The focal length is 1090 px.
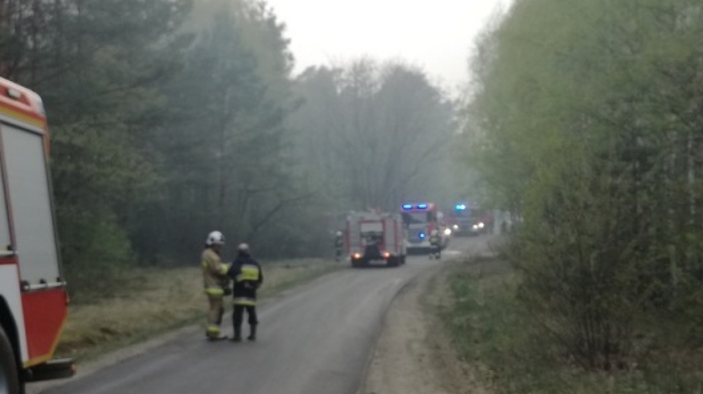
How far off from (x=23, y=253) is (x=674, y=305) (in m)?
8.92

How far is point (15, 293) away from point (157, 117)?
24970 millimetres

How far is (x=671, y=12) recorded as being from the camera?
16.7 metres

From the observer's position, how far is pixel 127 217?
46.6m

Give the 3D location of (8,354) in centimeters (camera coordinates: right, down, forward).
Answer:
(-287, 132, 914)

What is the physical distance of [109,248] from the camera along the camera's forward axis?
31725 mm

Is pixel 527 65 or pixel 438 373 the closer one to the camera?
pixel 438 373

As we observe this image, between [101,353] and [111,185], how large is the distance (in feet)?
33.5

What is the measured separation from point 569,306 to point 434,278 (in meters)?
24.7

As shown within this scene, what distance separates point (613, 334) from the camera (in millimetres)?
13370

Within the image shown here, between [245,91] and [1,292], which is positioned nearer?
[1,292]

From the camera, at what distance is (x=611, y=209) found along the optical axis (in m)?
12.9

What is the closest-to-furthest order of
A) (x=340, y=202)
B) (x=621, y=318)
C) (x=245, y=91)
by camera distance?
(x=621, y=318) → (x=245, y=91) → (x=340, y=202)

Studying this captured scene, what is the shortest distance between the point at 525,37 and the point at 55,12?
40.8ft

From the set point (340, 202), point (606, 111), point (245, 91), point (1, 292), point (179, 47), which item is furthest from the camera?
point (340, 202)

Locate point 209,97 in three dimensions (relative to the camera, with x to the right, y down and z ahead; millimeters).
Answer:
(-6184, -4311, 48020)

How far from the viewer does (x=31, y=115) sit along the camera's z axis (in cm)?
1056

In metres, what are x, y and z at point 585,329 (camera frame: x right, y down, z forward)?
(2.83, 1.61, 13.20)

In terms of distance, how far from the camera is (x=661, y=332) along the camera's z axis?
51.9 feet

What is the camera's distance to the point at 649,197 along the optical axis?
14422mm

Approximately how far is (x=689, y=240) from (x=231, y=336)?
896 cm

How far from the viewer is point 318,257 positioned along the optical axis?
62.5 m

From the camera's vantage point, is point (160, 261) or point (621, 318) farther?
point (160, 261)
